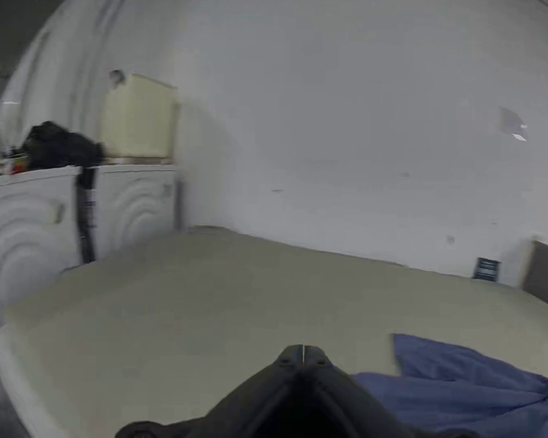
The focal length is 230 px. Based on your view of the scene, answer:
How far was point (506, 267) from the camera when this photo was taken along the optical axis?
0.886 meters

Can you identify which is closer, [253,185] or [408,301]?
[408,301]

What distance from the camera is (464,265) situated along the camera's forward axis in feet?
3.230

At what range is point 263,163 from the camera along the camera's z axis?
4.077 ft

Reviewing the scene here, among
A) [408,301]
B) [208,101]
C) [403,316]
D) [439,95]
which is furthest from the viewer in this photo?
[208,101]

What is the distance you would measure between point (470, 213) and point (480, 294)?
0.464m

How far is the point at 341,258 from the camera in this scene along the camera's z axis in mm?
1038

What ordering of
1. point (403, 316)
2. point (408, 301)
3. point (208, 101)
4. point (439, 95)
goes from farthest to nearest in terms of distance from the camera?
point (208, 101) > point (439, 95) > point (408, 301) > point (403, 316)

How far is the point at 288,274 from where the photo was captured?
2.523 ft

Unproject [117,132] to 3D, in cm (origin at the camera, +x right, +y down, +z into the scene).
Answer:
(-81.1, -46.3, 98.7)

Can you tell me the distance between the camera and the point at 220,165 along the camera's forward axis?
1.319 meters

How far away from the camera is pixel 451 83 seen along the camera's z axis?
888 millimetres

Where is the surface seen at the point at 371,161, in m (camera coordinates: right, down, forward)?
(0.481, -0.305, 1.083)

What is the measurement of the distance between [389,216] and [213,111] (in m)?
1.156

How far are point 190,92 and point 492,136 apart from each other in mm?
1809

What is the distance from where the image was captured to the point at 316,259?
0.990 meters

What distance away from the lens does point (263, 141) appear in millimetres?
1225

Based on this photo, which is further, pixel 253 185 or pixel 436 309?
pixel 253 185

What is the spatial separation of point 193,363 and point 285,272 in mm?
498

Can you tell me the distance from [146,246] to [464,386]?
1.069 m

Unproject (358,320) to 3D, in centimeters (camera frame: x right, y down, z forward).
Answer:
(20.7, 25.1, 50.9)

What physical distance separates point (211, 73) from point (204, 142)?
1.484 ft

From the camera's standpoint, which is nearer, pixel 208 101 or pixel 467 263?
pixel 467 263
